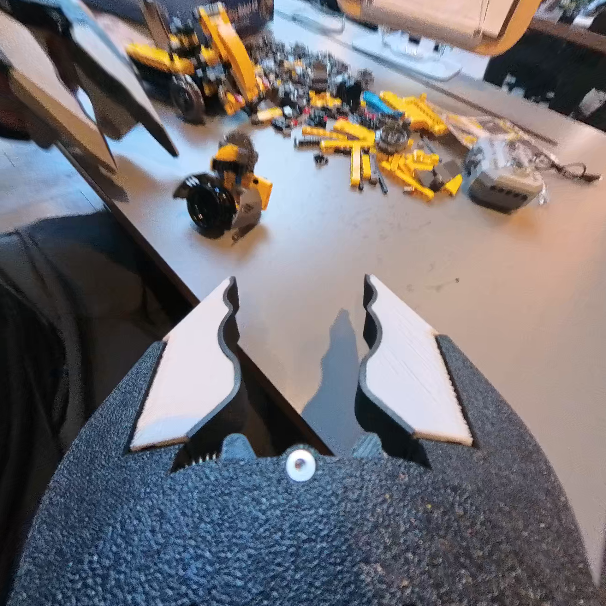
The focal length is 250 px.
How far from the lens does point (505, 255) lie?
24.2cm

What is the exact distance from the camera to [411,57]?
21.61 inches

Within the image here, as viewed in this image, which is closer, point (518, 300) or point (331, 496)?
point (331, 496)

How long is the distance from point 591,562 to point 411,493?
167 millimetres

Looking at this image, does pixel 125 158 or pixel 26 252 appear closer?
pixel 125 158

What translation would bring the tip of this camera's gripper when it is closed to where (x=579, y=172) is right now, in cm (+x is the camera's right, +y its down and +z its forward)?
(39.8, -17.3, 21.3)

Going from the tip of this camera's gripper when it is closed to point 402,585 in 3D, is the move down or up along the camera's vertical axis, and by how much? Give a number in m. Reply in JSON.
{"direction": "down", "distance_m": 0.056}

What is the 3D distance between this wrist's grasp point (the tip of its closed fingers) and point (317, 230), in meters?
0.09

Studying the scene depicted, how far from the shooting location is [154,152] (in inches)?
10.01

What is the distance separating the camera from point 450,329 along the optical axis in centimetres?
18.8

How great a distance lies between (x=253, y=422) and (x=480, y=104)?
2.115 ft

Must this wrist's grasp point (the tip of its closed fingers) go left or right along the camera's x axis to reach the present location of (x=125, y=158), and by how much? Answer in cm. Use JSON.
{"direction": "left", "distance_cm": 16.9}

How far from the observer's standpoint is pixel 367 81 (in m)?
0.43

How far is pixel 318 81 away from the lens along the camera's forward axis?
383 millimetres

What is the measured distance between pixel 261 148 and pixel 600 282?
14.34 inches

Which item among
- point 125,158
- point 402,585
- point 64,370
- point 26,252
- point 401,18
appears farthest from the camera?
point 401,18

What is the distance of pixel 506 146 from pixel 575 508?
33.6 centimetres

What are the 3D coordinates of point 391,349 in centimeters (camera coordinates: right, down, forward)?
(3.0, 1.6, 8.6)

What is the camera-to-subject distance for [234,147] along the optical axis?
0.18m

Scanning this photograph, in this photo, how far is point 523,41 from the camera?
1.34 metres

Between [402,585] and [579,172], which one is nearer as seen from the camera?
[402,585]

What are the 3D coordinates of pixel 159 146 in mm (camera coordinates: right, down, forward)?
(-147, -160, 261)

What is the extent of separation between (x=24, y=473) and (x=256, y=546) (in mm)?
194

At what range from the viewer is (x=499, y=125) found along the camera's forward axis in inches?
16.48

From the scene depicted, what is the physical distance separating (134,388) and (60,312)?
242 millimetres

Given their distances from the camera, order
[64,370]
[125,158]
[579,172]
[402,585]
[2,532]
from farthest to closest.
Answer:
[579,172] → [125,158] → [64,370] → [2,532] → [402,585]

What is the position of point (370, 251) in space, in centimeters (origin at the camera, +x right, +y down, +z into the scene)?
(5.8, -4.5, 22.1)
